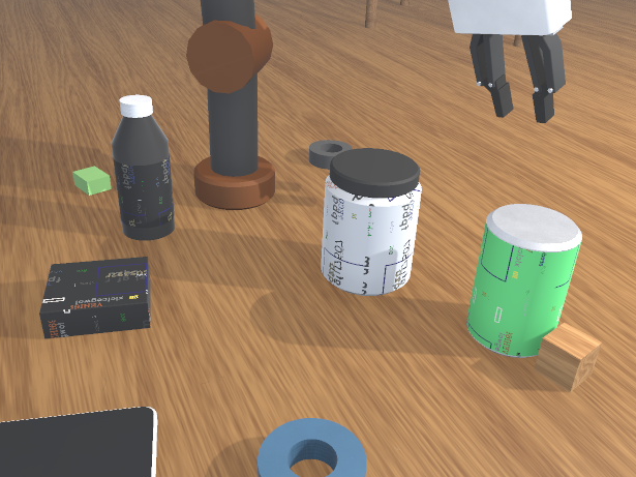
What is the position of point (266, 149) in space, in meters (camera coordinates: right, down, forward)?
(-0.072, -0.125, 0.893)

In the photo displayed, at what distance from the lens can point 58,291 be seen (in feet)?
1.75

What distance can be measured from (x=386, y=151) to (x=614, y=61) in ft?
3.61

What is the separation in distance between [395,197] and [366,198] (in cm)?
2.5

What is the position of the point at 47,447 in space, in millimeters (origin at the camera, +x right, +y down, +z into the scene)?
(-176, 136, 417)

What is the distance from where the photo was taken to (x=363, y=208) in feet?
1.78

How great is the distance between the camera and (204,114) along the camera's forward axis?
100.9cm

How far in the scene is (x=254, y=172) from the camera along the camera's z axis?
74.0 centimetres

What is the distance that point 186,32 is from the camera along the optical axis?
4.908 feet

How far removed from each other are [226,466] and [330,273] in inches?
8.78

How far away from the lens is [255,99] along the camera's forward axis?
70.2cm

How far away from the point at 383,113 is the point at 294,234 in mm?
438

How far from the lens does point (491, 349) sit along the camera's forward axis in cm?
52.4

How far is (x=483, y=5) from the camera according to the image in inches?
23.19

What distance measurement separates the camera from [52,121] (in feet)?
3.12

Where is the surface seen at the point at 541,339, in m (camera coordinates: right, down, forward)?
(0.182, 0.083, 0.513)

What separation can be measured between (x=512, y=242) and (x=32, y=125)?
74.5 cm

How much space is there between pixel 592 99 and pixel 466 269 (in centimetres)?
70.6
